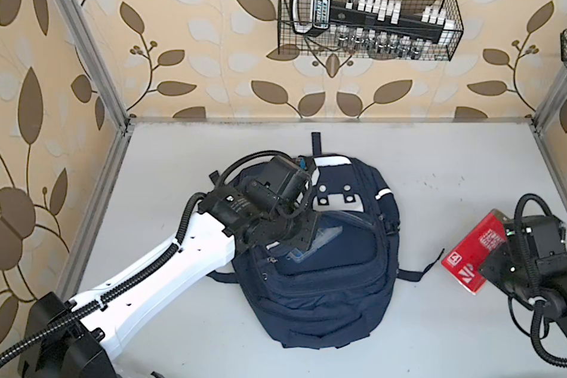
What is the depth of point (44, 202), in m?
0.929
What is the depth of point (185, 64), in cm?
112.1
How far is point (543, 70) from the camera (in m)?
1.132
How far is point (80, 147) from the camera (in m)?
1.071
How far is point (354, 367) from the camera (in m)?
0.826
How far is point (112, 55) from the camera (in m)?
1.115
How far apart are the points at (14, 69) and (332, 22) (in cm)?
62.1
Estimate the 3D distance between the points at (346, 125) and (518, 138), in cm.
47.2
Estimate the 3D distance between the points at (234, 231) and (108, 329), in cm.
16.7
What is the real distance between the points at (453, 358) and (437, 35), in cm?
62.6
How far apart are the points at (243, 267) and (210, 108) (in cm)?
52.1
